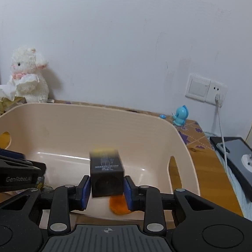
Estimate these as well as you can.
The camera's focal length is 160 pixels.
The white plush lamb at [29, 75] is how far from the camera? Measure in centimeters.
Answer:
It's about 44.4 centimeters away.
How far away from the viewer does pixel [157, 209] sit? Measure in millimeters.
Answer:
Maybe 69 millimeters.
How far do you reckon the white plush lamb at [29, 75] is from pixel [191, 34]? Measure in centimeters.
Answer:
It comes to 55.1 centimeters.
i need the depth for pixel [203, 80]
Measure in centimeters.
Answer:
Roughly 53.7 centimeters from the viewpoint.
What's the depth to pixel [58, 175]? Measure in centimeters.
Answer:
Estimated at 27.6 centimeters.
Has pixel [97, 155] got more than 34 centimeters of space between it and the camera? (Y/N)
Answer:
N
